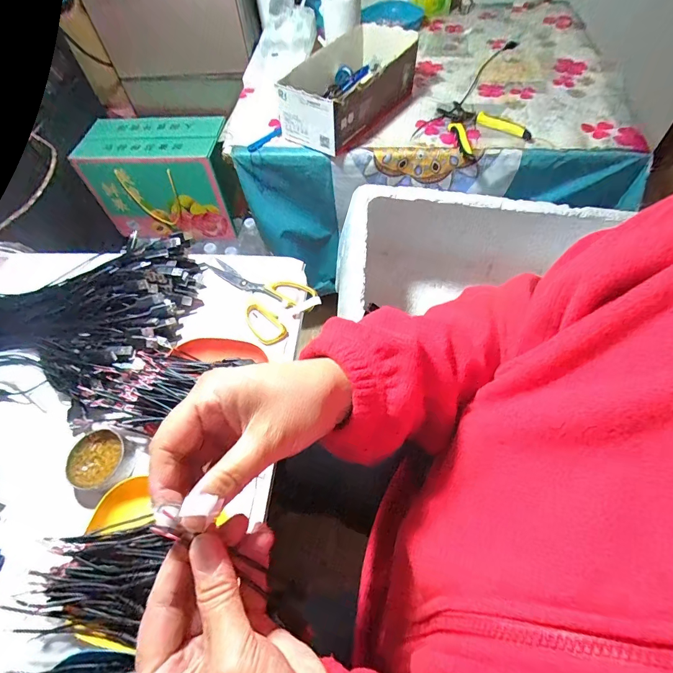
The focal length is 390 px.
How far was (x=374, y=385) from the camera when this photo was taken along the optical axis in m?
0.249

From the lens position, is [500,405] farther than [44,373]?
No

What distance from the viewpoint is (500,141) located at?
2.155ft

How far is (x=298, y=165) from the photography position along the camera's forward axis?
0.696 metres

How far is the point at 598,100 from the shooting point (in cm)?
74.7

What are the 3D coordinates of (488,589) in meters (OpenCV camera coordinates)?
(0.083, 0.138, 0.216)

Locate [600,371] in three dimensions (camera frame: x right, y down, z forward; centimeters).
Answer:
(14.5, 1.9, 21.9)

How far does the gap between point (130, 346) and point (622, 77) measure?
1.024m

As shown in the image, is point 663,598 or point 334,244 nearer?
point 663,598

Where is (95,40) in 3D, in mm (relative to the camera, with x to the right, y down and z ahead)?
(-508, -624, 796)

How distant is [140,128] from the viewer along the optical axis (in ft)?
2.864

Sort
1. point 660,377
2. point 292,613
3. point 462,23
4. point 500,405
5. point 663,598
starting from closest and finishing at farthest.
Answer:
1. point 663,598
2. point 660,377
3. point 500,405
4. point 292,613
5. point 462,23

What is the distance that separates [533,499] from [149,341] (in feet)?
1.425

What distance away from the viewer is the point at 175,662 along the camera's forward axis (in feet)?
0.608

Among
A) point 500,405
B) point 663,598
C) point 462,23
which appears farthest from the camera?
point 462,23

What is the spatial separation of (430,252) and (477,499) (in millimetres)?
635

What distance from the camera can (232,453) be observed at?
0.689 ft

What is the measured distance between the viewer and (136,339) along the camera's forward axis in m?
0.471

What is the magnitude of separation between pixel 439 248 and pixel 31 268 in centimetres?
72.2

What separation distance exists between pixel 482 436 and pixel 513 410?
0.026m

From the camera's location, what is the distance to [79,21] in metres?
0.772

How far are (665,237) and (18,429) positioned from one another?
64.0 cm

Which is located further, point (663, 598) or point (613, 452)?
point (613, 452)
